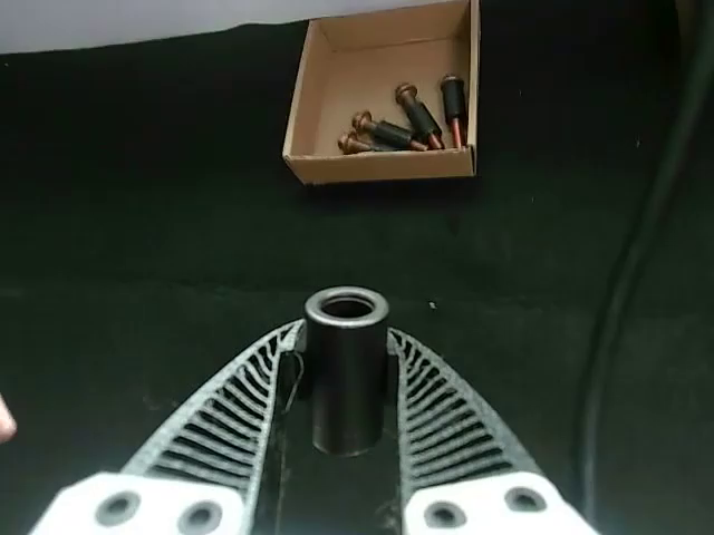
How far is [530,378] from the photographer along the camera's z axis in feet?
1.129

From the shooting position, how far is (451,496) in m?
0.076

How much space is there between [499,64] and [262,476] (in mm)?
473

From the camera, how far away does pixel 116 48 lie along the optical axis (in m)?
0.684

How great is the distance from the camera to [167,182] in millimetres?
539

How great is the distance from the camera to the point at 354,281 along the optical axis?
1.372 feet

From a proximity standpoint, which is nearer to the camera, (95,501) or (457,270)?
(95,501)

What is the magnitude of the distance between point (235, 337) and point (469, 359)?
0.195 metres

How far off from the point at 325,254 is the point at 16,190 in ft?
1.407

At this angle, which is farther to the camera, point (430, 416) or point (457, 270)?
point (457, 270)

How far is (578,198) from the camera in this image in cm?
39.1

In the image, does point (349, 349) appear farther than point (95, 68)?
No

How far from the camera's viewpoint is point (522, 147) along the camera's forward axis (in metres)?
0.426

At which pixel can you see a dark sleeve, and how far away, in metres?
[347,379], 0.121 metres

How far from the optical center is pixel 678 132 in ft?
1.275

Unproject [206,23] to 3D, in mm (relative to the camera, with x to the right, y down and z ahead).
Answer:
(-171, -277, 592)

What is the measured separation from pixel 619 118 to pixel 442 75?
0.535 ft

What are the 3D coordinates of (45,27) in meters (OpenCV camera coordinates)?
(-0.401, -0.304, 0.656)
